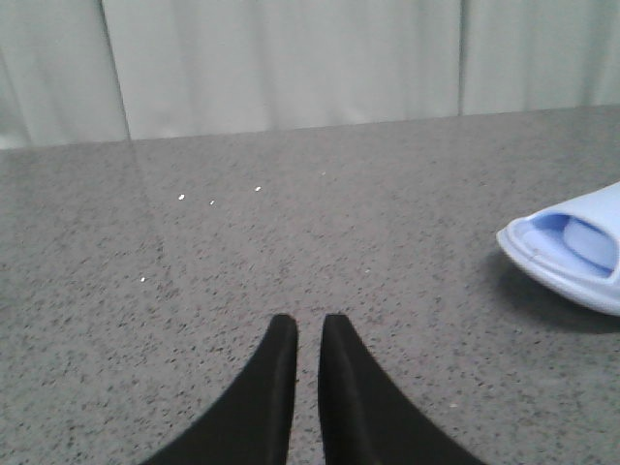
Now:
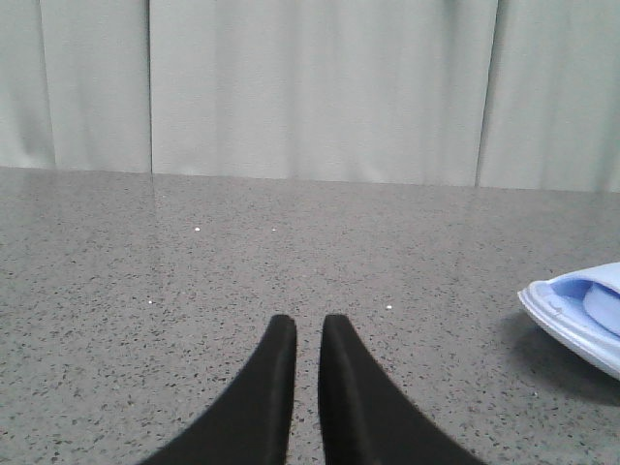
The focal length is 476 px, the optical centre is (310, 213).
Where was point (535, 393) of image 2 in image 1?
[517, 329]
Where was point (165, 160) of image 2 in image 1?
[141, 124]
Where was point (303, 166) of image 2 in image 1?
[283, 114]
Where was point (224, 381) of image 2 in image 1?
[221, 350]
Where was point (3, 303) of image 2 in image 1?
[0, 297]
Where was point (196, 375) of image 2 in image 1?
[194, 348]
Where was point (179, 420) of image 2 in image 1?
[182, 394]
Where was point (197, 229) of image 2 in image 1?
[181, 196]
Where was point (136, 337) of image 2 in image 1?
[133, 316]
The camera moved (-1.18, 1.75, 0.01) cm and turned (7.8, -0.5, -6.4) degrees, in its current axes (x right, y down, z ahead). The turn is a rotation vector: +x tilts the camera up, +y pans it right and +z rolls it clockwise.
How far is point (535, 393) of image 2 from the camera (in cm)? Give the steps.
Same point in image 1: (517, 329)
Lens distortion: small
With the camera's turn undone = (517, 329) rotated by (-7.8, 0.5, 6.4) degrees = (513, 425)
Parallax in y = 425 - 393 = 32 px
Pixels from centre = 425 - 213 = 212 px
Depth = (focal length × move down - pixels from centre × move ahead) / parallax = (476 × 1.75 - 212 × 0.01) / 32 = (833 - 2.12) / 32 = 830.88 / 32 = 26.0 cm
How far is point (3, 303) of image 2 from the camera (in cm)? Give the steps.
Same point in image 1: (0, 297)
Lens distortion: small
With the camera's turn undone = (0, 297) rotated by (-7.8, 0.5, 6.4) degrees = (-14, 329)
Parallax in y = 329 - 303 = 26 px
Pixels from centre = 329 - 213 = 116 px
Depth = (focal length × move down - pixels from centre × move ahead) / parallax = (476 × 1.75 - 116 × 0.01) / 26 = (833 - 1.16) / 26 = 831.84 / 26 = 32.0 cm
